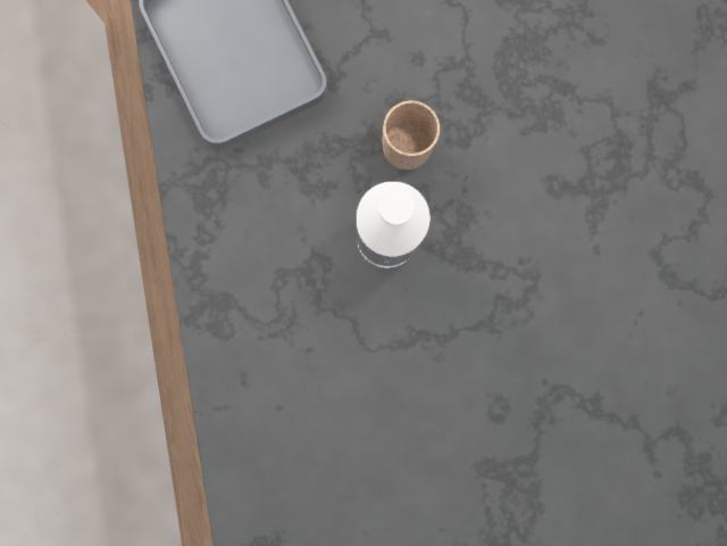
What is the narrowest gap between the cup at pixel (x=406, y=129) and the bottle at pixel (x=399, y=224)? about 1.7 in
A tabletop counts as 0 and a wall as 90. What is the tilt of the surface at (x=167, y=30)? about 0 degrees
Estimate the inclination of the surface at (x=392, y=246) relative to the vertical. about 32 degrees
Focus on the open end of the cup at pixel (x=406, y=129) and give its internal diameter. about 2.1 in
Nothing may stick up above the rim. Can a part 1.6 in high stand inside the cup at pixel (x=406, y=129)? yes
